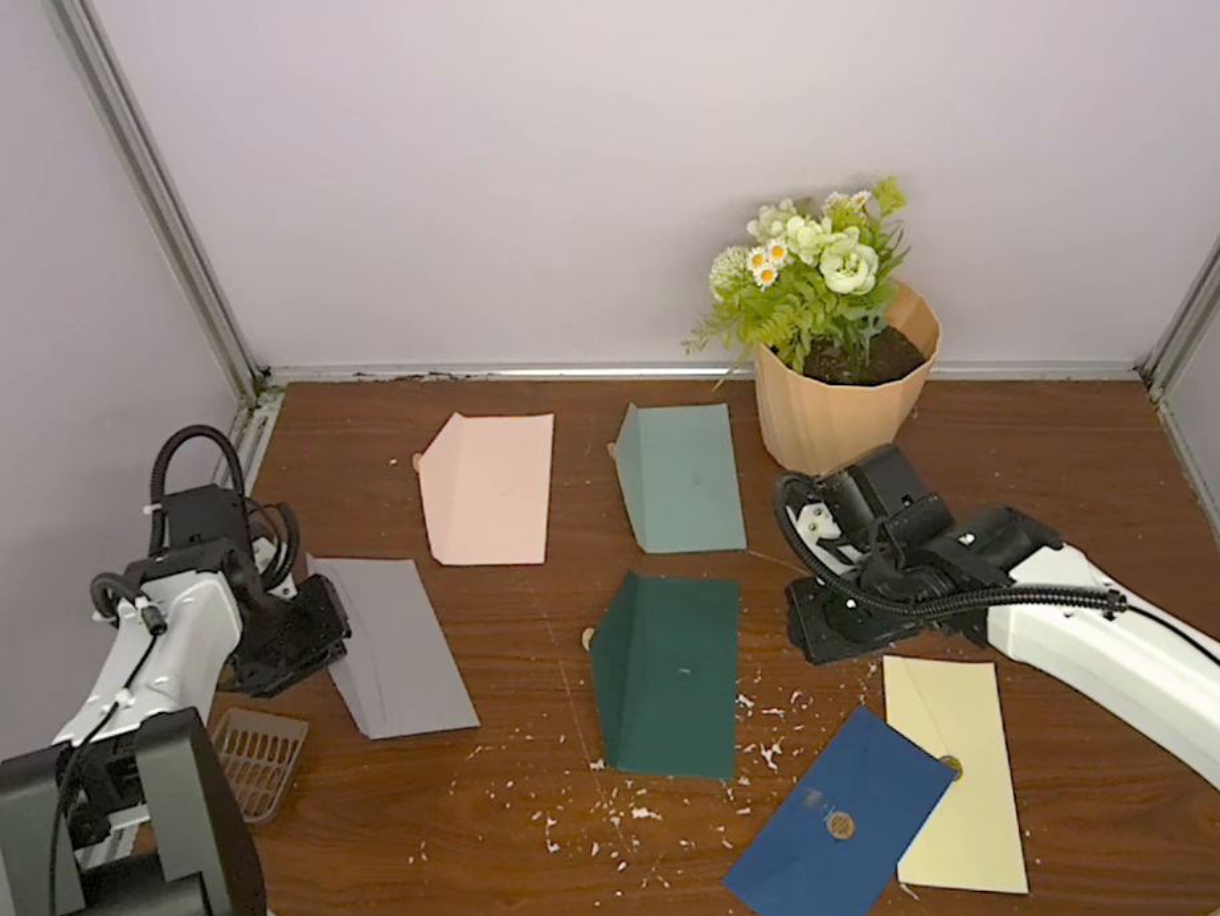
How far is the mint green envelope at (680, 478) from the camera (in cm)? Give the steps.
Endpoints: (622, 478), (739, 478)
Physical size ≈ 13.8 cm
Size in pixels = 739 - 622 = 117 px
Focal length ≈ 960 px
Distance = focal length * physical size / size in pixels = 960 * 13.8 / 117 = 113.2 cm
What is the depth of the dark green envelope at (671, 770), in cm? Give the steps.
Endpoints: (605, 763), (737, 778)
Physical size ≈ 12.7 cm
Size in pixels = sqrt((737 - 605)^2 + (778 - 763)^2) = 133 px
Distance = focal length * physical size / size in pixels = 960 * 12.7 / 133 = 91.7 cm
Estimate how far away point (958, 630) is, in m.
0.604
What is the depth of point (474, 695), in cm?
95.0
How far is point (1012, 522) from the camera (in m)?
0.605
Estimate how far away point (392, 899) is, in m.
0.843
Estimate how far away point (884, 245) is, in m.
0.970
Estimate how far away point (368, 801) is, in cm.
89.5
